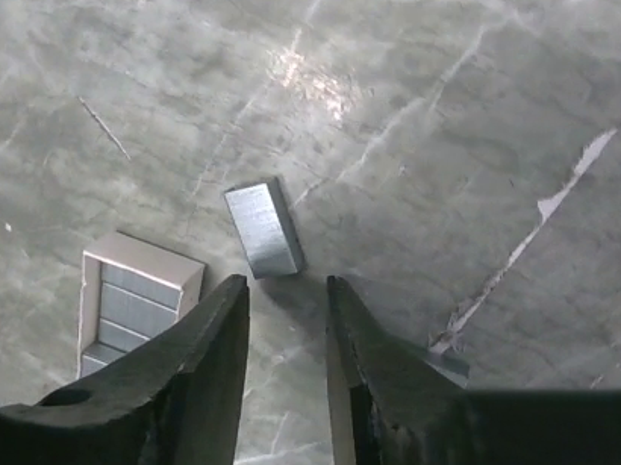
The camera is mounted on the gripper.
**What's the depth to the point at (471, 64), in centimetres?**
I'd say 12.4 cm.

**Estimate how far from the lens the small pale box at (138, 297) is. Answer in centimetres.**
Looks like 16.4 cm.

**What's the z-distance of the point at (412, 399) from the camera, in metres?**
0.075 m, roughly.

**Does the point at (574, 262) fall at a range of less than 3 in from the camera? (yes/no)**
no

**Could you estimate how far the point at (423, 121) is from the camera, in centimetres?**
The depth is 13.1 cm.

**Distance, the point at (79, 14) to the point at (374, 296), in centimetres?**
10.2 cm

